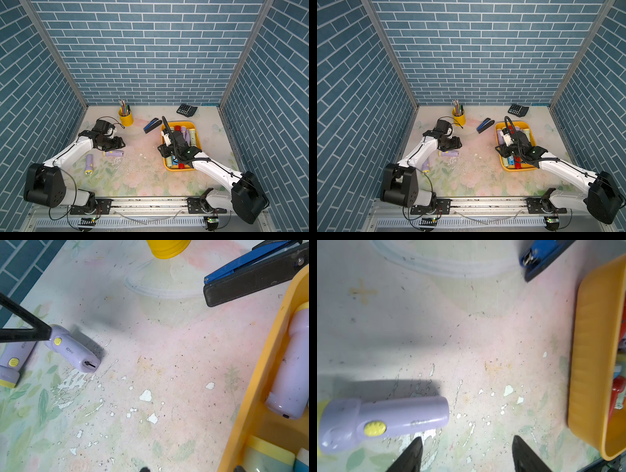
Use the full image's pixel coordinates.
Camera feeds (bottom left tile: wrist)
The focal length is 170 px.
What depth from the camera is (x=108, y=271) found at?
450mm

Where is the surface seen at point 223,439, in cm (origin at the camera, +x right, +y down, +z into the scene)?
(8.7, 9.8, 20.0)

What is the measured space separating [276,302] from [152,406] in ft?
0.772

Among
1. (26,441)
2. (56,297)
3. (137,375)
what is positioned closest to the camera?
(137,375)

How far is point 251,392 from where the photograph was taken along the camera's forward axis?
0.141 m

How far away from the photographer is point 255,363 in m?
0.219

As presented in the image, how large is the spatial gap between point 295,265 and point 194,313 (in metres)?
0.155

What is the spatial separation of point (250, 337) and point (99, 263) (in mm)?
403

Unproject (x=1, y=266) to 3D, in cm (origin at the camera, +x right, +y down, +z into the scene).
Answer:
(-38.9, -21.4, 56.6)

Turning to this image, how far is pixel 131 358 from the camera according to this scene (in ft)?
1.042

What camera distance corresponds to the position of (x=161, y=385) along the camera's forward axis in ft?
0.887

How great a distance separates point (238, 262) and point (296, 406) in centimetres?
21.3

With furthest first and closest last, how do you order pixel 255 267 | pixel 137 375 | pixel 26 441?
1. pixel 26 441
2. pixel 137 375
3. pixel 255 267

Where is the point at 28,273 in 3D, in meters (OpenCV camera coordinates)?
(-0.353, -0.217, 0.606)

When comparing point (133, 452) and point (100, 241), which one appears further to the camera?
point (100, 241)

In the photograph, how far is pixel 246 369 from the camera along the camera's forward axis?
221 millimetres

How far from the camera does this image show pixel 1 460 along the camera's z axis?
1.174 feet

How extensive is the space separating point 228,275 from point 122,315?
0.693ft

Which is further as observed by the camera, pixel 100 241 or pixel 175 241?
pixel 100 241

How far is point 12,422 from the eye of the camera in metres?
0.385

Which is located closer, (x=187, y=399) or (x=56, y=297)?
(x=187, y=399)

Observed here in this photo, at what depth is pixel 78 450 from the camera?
0.291 meters

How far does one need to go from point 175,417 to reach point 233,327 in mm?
153
